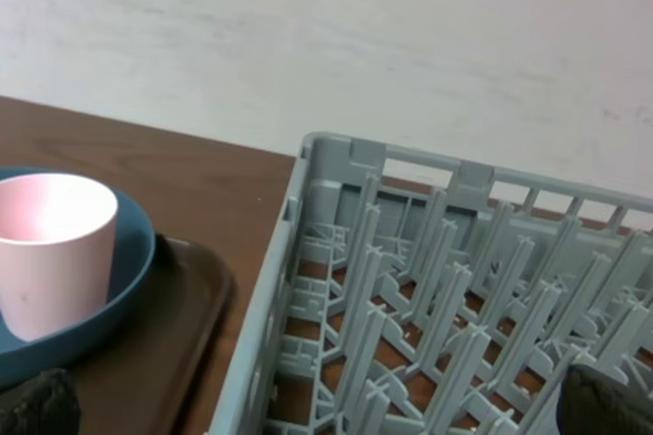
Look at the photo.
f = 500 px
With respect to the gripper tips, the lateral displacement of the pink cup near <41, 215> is 16.4cm to the left.
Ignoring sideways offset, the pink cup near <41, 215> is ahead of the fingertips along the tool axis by 20.5cm.
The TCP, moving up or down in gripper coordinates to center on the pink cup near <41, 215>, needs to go 4.7cm down.
